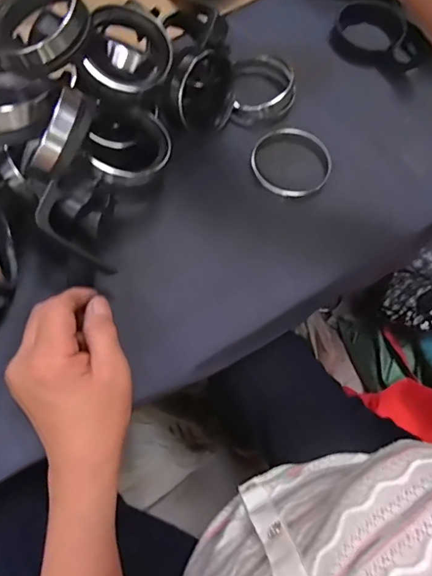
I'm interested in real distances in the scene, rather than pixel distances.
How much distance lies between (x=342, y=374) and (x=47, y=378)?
0.676m

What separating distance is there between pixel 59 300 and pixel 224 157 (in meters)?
0.206

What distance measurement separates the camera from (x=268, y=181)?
1.318ft

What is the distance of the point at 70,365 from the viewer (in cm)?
27.9

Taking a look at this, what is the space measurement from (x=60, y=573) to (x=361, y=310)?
0.780m

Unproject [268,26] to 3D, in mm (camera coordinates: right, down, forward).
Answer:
(56, -280, 483)

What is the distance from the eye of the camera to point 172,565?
455 millimetres

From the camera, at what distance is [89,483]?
0.277m

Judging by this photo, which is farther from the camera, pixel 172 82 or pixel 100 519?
pixel 172 82

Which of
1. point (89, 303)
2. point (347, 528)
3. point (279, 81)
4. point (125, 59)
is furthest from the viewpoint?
point (279, 81)

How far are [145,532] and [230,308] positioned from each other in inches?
9.84

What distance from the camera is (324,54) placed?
474mm

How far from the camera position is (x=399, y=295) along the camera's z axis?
2.651 ft

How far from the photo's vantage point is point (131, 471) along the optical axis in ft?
2.319

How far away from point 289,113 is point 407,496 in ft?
1.141

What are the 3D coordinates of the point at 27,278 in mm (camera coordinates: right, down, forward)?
(-152, -7, 360)

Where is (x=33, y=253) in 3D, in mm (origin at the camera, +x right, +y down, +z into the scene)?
(-149, -28, 366)

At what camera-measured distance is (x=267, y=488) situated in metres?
0.394

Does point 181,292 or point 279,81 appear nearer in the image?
point 181,292

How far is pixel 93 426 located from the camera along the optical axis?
0.280 meters

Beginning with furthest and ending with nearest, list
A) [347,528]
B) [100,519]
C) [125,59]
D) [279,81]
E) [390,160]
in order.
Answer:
[279,81] → [390,160] → [125,59] → [100,519] → [347,528]

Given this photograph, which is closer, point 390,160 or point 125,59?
point 125,59

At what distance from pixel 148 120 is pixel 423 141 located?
253 mm
